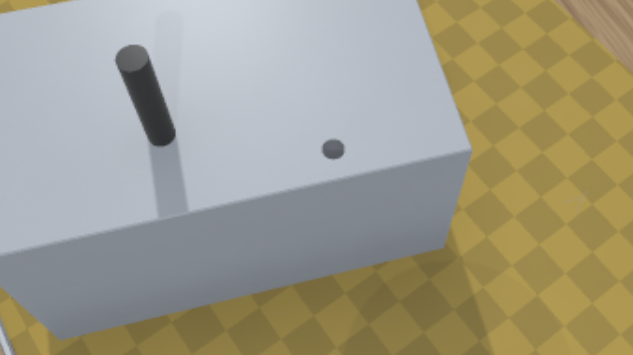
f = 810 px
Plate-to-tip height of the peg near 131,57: 4 centimetres
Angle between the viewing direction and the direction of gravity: 26 degrees
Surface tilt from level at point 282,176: 0 degrees
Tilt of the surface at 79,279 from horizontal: 90 degrees
